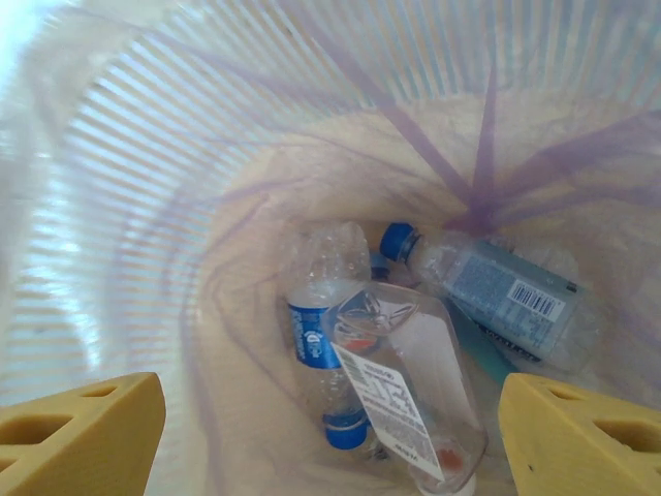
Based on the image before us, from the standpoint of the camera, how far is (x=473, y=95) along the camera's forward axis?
0.168 m

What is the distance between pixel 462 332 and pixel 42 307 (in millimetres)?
259

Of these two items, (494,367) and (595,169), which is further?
(494,367)

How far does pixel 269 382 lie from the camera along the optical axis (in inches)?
9.95

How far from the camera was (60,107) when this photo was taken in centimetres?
13.8

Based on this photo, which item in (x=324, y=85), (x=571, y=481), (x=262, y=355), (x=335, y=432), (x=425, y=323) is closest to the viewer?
(x=571, y=481)

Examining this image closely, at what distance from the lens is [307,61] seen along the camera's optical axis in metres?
0.155

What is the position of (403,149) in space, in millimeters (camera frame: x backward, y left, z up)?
(-217, -40, 51)

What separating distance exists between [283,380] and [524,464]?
7.87 inches

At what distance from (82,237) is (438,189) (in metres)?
0.200

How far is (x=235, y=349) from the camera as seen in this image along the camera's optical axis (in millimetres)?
230

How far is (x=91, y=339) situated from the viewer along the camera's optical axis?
0.515 feet

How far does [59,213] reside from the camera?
0.145 metres

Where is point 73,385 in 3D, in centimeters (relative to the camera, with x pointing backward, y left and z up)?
(-15.1, 9.5, -5.2)

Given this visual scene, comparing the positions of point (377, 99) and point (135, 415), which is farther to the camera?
point (377, 99)

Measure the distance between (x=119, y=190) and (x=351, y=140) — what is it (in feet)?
0.369

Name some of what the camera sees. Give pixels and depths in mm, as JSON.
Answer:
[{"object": "bin", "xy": [156, 207], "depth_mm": 177}, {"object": "white-labelled bottle", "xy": [403, 383], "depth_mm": 208}, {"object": "blue-labelled bottle", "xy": [311, 331], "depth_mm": 249}, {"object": "blue-capped bottle", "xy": [496, 295], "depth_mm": 280}]

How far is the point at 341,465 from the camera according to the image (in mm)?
286
